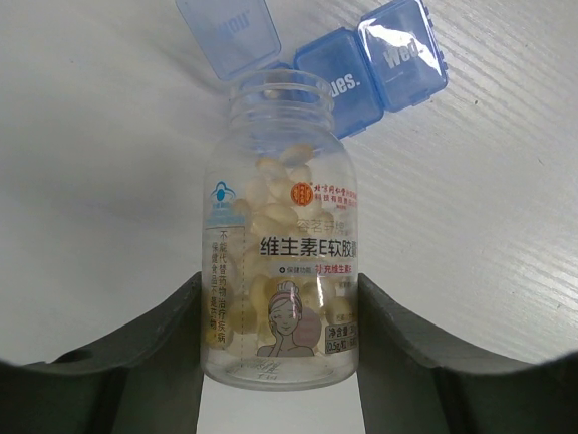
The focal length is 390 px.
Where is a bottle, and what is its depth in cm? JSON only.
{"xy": [281, 329], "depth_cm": 10.4}
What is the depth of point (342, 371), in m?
0.110
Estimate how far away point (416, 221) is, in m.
0.200
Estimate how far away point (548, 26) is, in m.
0.175
